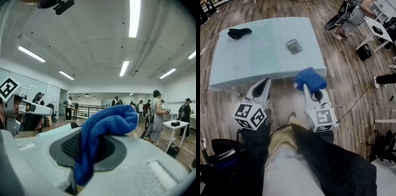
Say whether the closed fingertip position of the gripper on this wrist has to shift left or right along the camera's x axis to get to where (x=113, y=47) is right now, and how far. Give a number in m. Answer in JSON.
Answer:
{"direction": "right", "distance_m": 0.791}

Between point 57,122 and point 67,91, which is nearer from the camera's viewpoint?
point 57,122

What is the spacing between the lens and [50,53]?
1.908 m

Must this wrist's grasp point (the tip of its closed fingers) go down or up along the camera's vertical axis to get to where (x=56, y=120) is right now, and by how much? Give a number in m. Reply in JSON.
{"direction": "down", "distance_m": 1.353}

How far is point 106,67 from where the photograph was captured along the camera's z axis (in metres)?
3.529

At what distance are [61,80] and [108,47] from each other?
3.923 metres

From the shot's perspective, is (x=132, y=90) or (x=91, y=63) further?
(x=132, y=90)

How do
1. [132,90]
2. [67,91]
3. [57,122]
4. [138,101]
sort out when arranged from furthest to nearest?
[138,101]
[67,91]
[132,90]
[57,122]

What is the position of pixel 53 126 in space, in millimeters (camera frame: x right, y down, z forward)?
(-2121, 1431, 2112)

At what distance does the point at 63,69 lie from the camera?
3440 mm

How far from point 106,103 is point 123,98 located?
1931 mm

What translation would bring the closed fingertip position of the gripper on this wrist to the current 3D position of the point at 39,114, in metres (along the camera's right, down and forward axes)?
(-0.136, -0.008, 0.003)

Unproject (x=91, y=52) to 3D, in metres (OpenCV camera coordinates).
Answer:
(-0.284, -2.267, 2.432)

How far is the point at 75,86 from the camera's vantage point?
476.0cm

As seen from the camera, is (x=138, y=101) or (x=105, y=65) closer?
(x=105, y=65)

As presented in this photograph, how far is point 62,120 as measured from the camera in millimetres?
3203

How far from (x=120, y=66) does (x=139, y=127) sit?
12.397ft

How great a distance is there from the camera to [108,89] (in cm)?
426.9

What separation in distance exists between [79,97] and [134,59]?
5590mm

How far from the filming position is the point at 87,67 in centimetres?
355.4

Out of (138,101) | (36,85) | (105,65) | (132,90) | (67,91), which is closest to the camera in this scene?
(36,85)

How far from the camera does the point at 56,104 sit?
3418 millimetres

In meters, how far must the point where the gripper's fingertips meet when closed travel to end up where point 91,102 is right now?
5.877

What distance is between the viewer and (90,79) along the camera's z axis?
4.560 meters

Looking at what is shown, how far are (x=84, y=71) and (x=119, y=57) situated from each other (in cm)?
263.2

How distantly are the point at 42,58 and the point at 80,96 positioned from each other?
15.729 ft

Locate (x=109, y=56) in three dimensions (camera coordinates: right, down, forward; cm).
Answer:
(64.8, -216.0, 266.1)
